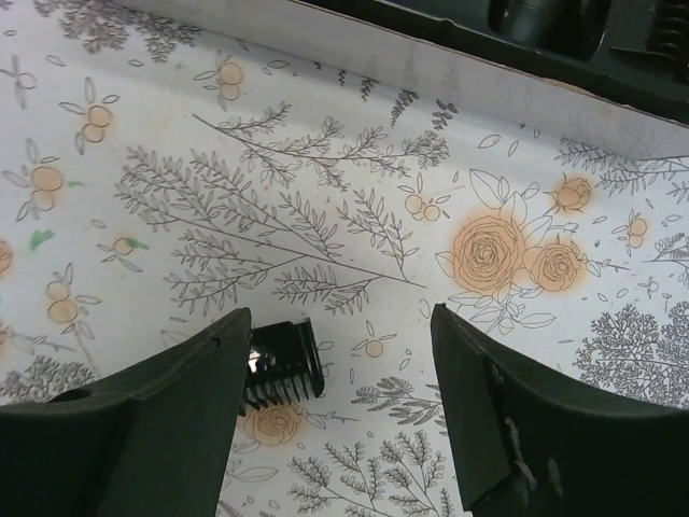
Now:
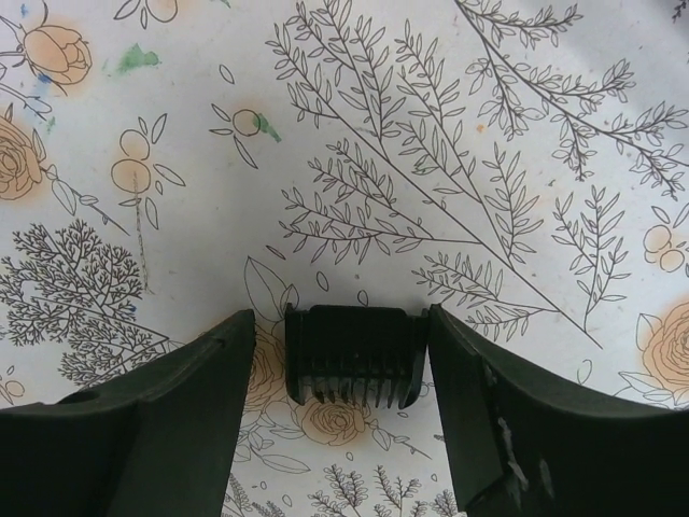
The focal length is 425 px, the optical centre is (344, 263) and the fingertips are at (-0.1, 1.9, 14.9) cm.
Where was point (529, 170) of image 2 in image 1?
[310, 199]
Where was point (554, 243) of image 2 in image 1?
[352, 235]
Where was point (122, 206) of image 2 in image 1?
[64, 333]
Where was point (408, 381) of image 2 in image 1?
[308, 370]
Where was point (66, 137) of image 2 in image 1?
[11, 304]
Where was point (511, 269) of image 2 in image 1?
[335, 263]
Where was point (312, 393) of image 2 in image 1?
[251, 406]
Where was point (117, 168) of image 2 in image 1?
[52, 310]
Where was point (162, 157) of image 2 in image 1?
[79, 290]
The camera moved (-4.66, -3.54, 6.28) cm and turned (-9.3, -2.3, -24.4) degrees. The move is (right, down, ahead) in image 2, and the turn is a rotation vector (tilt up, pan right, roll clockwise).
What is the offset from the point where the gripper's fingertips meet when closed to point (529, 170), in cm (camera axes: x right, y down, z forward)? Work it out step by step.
Match in image 1: (310, 199)
Lens distortion: small
With the camera's turn undone = (310, 199) rotated by (9.3, 2.3, 24.4) degrees = (371, 123)
Parallax in x = 371 - 529 = -158 px
Pixels from centre = 371 - 344 = 27 px
Depth = (focal length * move right - pixels from centre * move ahead) / parallax = (425 * (-4.66) - 27 * 6.28) / (-158) = (-1980.5 - 169.56) / (-158) = -2150.06 / (-158) = 13.6 cm
Right of the camera = (x - centre x) * depth / focal length = (529 - 344) * 13.6 / 425 = 5.9 cm
Down from the camera = (y - centre y) * depth / focal length = (170 - 263) * 13.6 / 425 = -3.0 cm
From the fingertips = (right, down, depth) - fingertips = (5.9, -3.0, 13.6) - (-0.1, 1.9, 14.9) = (6.0, -4.9, -1.3) cm
Would closing now pinch that exact spot? no
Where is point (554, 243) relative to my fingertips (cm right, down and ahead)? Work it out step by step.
Match in image 1: (352, 235)
Lens distortion: small
With the camera's turn undone = (352, 235) rotated by (9.3, 2.3, 24.4) degrees = (395, 176)
Parallax in x = 395 - 554 = -159 px
Pixels from centre = 395 - 344 = 51 px
Depth = (focal length * move right - pixels from centre * move ahead) / parallax = (425 * (-4.66) - 51 * 6.28) / (-159) = (-1980.5 - 320.28) / (-159) = -2300.78 / (-159) = 14.5 cm
Right of the camera = (x - centre x) * depth / focal length = (554 - 344) * 14.5 / 425 = 7.2 cm
Down from the camera = (y - centre y) * depth / focal length = (243 - 263) * 14.5 / 425 = -0.7 cm
From the fingertips = (right, down, depth) - fingertips = (7.2, -0.7, 14.5) - (-0.1, 1.9, 14.9) = (7.3, -2.6, -0.4) cm
Would closing now pinch that exact spot? no
